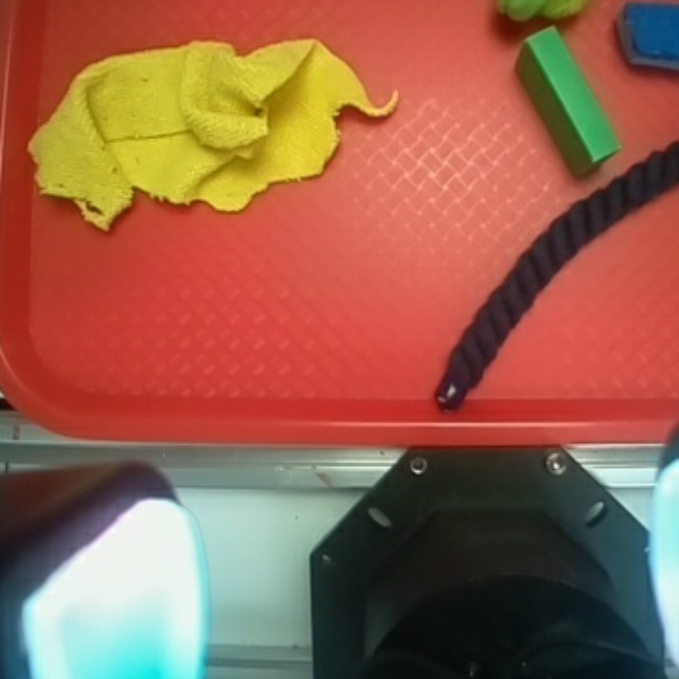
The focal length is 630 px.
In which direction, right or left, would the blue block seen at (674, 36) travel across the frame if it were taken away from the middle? Right
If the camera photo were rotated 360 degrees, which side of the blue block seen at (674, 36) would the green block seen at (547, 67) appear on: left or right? Left
